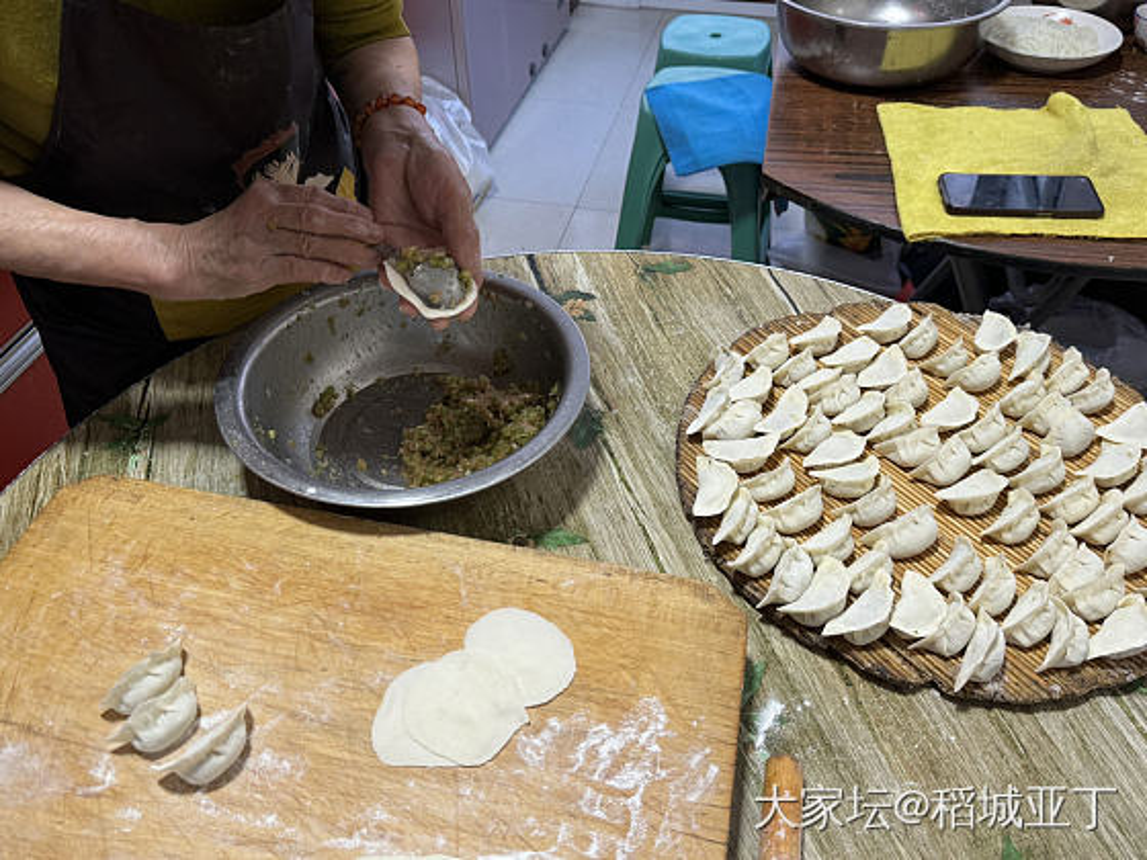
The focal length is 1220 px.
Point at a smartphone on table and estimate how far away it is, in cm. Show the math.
Position in the image: (1021, 195)
Edge pixels: (941, 191), (1102, 203)
Apparent size = sqrt((1102 - 941)^2 + (203 - 191)^2) = 161 px
Actual size ≈ 15.9 cm
Distance = focal length * actual size / apparent size = 1220 * 15.9 / 161 = 120.5 cm
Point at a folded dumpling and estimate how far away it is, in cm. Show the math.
Position in the image: (982, 652)
Edge pixels: (959, 691), (994, 619)
Apparent size = sqrt((994 - 959)^2 + (691 - 619)^2) = 80 px
Actual size ≈ 5.3 cm
Distance = focal length * actual size / apparent size = 1220 * 5.3 / 80 = 80.8 cm
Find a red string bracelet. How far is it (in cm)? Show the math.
Position in the image: (381, 107)
Edge pixels: (355, 119), (416, 99)
Apparent size = sqrt((416 - 355)^2 + (119 - 99)^2) = 64 px
Actual size ≈ 5.6 cm
Distance = focal length * actual size / apparent size = 1220 * 5.6 / 64 = 106.8 cm
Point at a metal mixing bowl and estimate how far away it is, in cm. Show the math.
Position in the image: (384, 385)
Edge pixels: (216, 414), (584, 349)
Apparent size = sqrt((584 - 216)^2 + (414 - 349)^2) = 374 px
Actual size ≈ 31.3 cm
Distance = focal length * actual size / apparent size = 1220 * 31.3 / 374 = 102.1 cm
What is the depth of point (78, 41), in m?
0.904
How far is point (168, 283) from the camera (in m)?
0.898
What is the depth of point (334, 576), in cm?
85.2
